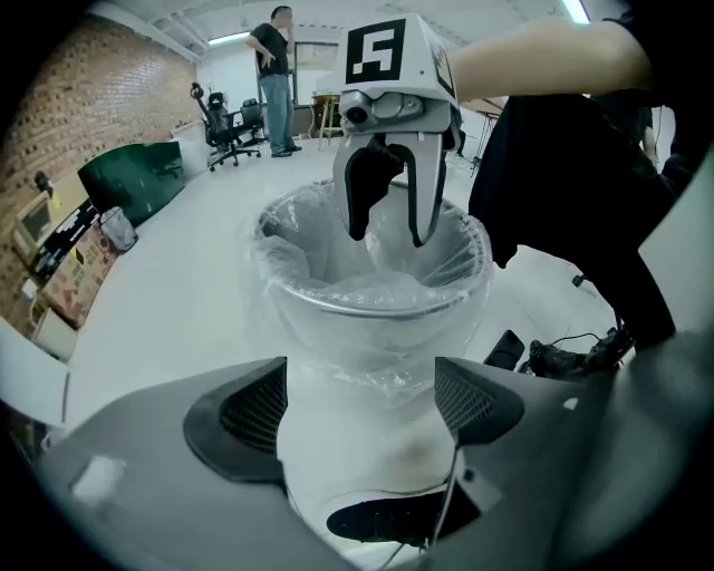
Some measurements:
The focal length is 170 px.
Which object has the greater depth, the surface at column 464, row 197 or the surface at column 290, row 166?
the surface at column 290, row 166
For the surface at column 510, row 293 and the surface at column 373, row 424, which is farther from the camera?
the surface at column 510, row 293
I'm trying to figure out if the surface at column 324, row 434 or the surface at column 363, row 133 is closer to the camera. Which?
the surface at column 363, row 133
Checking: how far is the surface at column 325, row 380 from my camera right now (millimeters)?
approx. 322 mm
